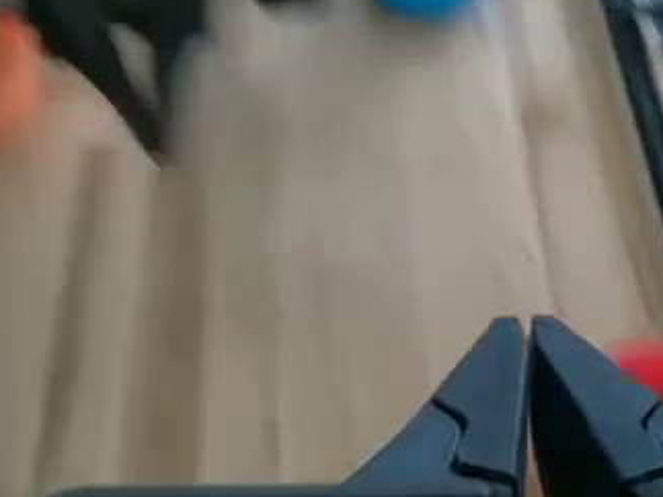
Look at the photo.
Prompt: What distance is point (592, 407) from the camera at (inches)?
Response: About 2.7 inches from the camera.

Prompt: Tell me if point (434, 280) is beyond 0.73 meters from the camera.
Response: No.

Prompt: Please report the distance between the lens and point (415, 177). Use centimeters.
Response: 47.8 centimeters, roughly.

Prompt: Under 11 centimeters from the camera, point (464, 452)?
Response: Yes.

